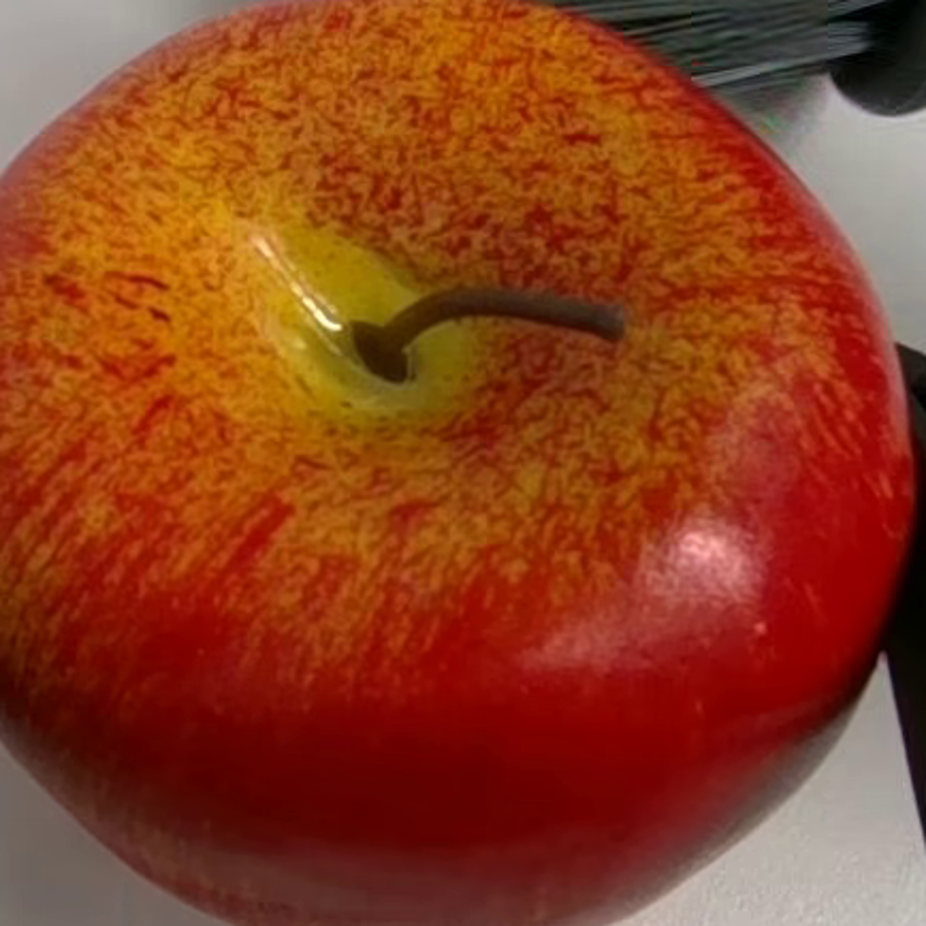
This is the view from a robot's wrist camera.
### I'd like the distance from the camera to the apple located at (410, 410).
~9.2 cm.

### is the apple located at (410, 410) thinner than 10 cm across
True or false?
True.

